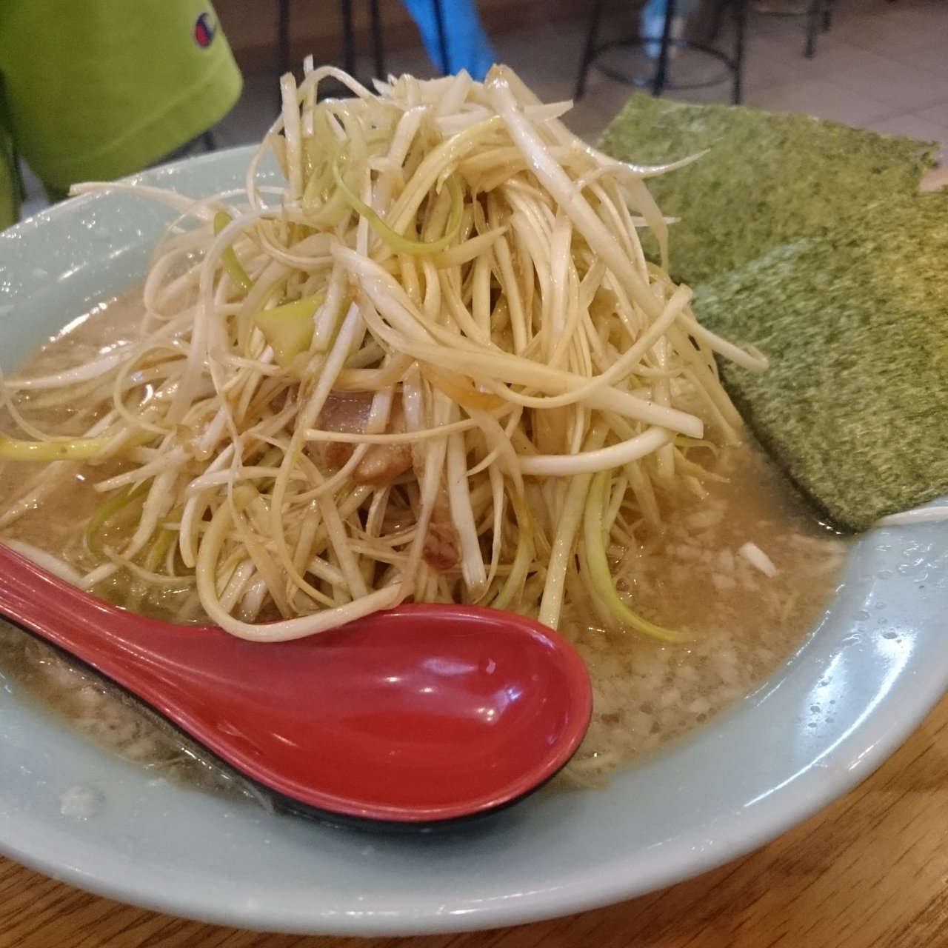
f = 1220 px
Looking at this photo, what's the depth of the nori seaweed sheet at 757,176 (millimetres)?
336 mm

